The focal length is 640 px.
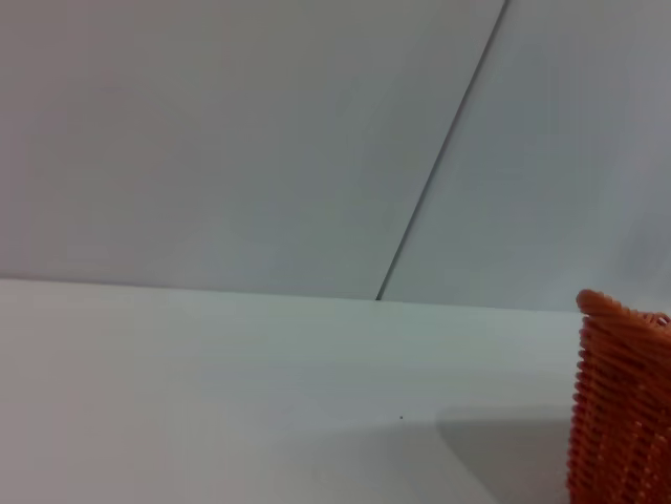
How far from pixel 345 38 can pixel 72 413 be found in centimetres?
23.7

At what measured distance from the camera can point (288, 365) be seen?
14.66 inches

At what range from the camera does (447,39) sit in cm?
38.6

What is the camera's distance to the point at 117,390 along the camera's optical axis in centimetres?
30.4

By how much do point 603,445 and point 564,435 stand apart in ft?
0.382

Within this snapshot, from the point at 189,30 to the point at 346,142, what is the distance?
120 millimetres

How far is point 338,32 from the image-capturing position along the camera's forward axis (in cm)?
35.2

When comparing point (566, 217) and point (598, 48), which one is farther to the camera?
point (566, 217)

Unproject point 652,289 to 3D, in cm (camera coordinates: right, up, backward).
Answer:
(34.0, -3.6, -67.6)

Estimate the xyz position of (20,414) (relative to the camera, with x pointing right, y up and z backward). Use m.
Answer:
(-0.129, -0.067, -0.271)

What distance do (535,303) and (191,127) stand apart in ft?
1.239

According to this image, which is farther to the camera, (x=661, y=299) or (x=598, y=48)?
(x=661, y=299)

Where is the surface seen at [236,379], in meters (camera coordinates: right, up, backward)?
(-0.049, -0.067, -0.343)

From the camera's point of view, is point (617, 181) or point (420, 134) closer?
point (420, 134)

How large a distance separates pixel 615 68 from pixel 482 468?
307 millimetres

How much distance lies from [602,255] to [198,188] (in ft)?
1.313

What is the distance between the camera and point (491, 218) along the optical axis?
0.496m

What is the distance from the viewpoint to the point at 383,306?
493mm

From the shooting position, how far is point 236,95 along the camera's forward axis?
348mm

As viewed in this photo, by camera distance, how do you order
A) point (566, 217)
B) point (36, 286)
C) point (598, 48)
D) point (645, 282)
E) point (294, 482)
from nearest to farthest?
1. point (294, 482)
2. point (36, 286)
3. point (598, 48)
4. point (566, 217)
5. point (645, 282)

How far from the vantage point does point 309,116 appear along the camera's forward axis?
0.376m

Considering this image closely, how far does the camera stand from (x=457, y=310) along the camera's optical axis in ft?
1.772

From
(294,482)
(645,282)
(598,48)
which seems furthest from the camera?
(645,282)
